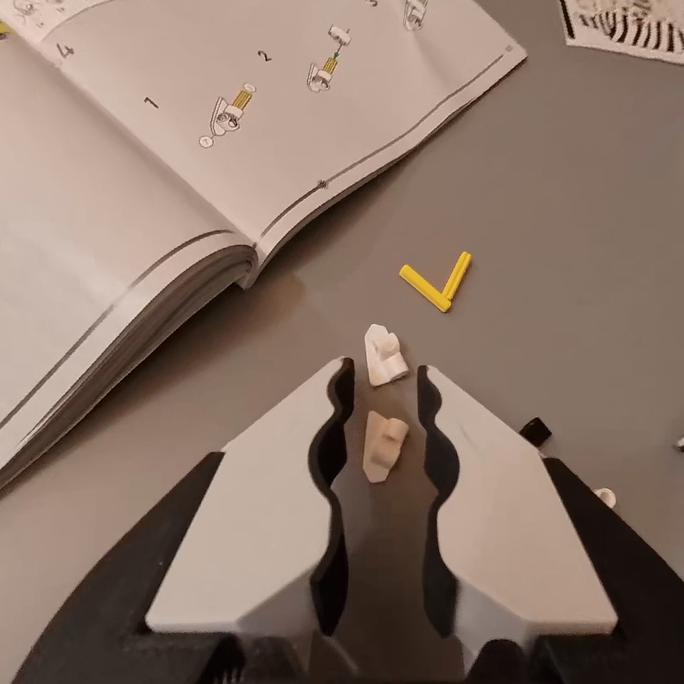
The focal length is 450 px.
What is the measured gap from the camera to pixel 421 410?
0.129 metres

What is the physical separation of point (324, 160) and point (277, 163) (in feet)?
0.059

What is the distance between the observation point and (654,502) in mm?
155

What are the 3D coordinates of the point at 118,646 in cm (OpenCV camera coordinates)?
(-3.0, 4.2, 5.8)

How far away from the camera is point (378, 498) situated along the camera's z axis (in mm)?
142

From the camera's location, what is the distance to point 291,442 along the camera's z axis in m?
0.098

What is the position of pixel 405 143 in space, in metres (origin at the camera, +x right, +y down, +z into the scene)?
(0.029, -0.080, 0.200)

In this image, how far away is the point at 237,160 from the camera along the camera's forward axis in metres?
0.171

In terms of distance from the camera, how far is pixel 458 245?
189 mm

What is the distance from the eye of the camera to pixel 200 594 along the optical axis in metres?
0.065

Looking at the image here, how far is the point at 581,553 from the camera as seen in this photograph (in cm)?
6.5

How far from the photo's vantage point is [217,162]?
169mm

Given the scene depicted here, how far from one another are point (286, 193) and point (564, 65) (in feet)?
0.589

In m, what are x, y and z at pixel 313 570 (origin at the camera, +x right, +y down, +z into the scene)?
(-0.004, 0.036, 0.066)

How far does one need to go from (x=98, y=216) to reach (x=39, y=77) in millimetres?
48
